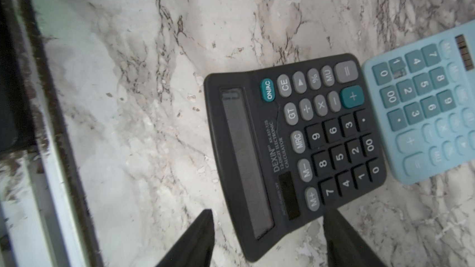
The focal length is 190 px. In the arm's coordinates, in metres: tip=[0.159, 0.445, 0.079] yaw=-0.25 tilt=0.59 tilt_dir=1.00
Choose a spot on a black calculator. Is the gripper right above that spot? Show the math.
Black calculator: at (294, 128)
Spot straight below the gripper: (256, 201)
Offset right in the image ≈ 0.032 m
Offset up in the image ≈ 0.046 m
Image right, in the arm's axes = (cos(yaw), sin(yaw)) = (cos(-0.25), sin(-0.25)) = (0.969, -0.247)
Image up, in the arm's axes = (-sin(yaw), cos(yaw)) = (0.247, 0.969)
Move = offset right * image right + offset up * image up = 0.032 * (0.969, -0.247) + 0.046 * (0.247, 0.969) = (0.042, 0.037) m
New position = tip + move = (0.159, 0.445) + (0.042, 0.037) = (0.201, 0.482) m
Distance to move = sqrt(0.042^2 + 0.037^2) = 0.056 m
Lined up (within 0.02 m)? 0.056 >= 0.02, so no
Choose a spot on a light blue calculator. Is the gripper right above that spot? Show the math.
Light blue calculator: at (449, 84)
Spot straight below the gripper: (256, 201)
Offset right in the image ≈ 0.185 m
Offset up in the image ≈ 0.087 m
Image right, in the arm's axes = (cos(yaw), sin(yaw)) = (cos(-0.25), sin(-0.25)) = (0.969, -0.247)
Image up, in the arm's axes = (-sin(yaw), cos(yaw)) = (0.247, 0.969)
Move = offset right * image right + offset up * image up = 0.185 * (0.969, -0.247) + 0.087 * (0.247, 0.969) = (0.201, 0.039) m
New position = tip + move = (0.159, 0.445) + (0.201, 0.039) = (0.360, 0.484) m
Distance to move = sqrt(0.201^2 + 0.039^2) = 0.205 m
Lined up (within 0.02 m)? 0.205 >= 0.02, so no
